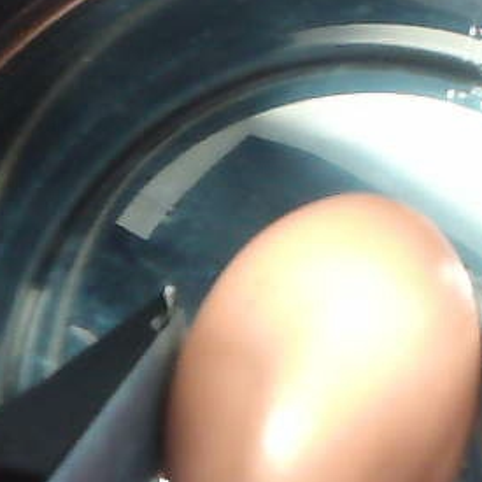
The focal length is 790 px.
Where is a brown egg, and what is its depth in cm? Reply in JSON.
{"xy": [326, 379], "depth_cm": 9.7}
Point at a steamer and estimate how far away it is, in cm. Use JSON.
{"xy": [277, 4], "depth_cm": 15.6}
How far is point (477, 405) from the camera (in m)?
0.112
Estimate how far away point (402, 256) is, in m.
0.109
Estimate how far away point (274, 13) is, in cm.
15.7
